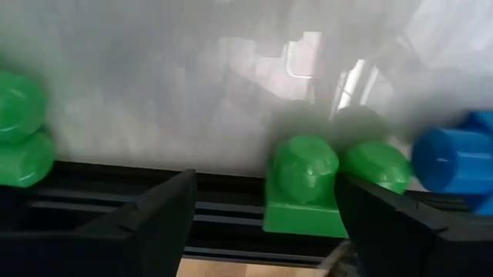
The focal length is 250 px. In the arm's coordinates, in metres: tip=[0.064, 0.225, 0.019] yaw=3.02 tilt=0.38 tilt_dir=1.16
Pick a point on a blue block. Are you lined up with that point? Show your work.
Blue block: at (457, 157)
Spot straight below the gripper: (271, 171)
Error right in the image ≈ 0.072 m
Error up in the image ≈ 0.018 m
Image right, in the arm's axes = (cos(yaw), sin(yaw)) = (cos(3.02), sin(3.02)) = (-0.993, 0.121)
Image up, in the arm's axes = (-sin(yaw), cos(yaw)) = (-0.121, -0.993)
Move = error right × image right + error up × image up = 0.072 × (-0.993, 0.121) + 0.018 × (-0.121, -0.993) = (-0.074, -0.009) m
Goal = tip + move = (0.064, 0.225) + (-0.074, -0.009) = (-0.010, 0.216) m
Length of the move = √((-0.074)² + (-0.009)²) = 0.075 m
Lined up (within 0.02 m)? 0.075 ≥ 0.02, so no
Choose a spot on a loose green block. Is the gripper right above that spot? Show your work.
Loose green block: at (303, 183)
Spot straight below the gripper: (271, 171)
Error right in the image ≈ 0.014 m
Error up in the image ≈ 0.004 m
Image right, in the arm's axes = (cos(yaw), sin(yaw)) = (cos(3.02), sin(3.02)) = (-0.993, 0.121)
Image up, in the arm's axes = (-sin(yaw), cos(yaw)) = (-0.121, -0.993)
Move = error right × image right + error up × image up = 0.014 × (-0.993, 0.121) + 0.004 × (-0.121, -0.993) = (-0.014, -0.002) m
Goal = tip + move = (0.064, 0.225) + (-0.014, -0.002) = (0.050, 0.223) m
Length of the move = √((-0.014)² + (-0.002)²) = 0.014 m
Lined up (within 0.02 m)? 0.014 < 0.02, so yes
